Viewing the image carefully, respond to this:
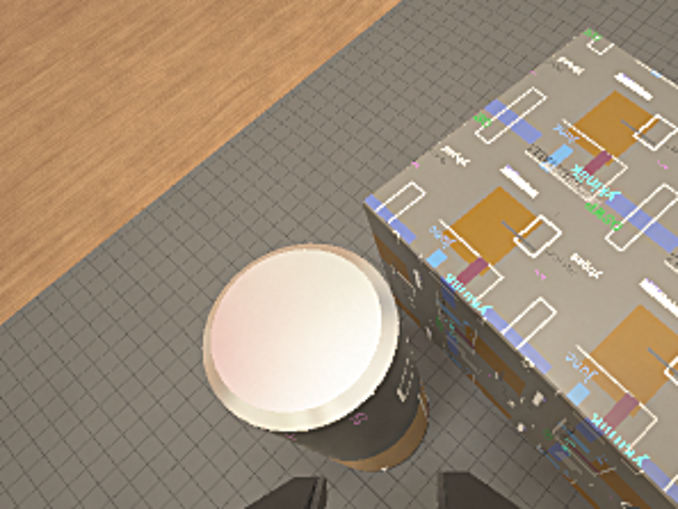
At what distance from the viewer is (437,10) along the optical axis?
37.8 centimetres

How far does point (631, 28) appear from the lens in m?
0.33

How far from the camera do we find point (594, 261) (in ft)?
0.54

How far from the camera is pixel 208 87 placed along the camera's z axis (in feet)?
4.45
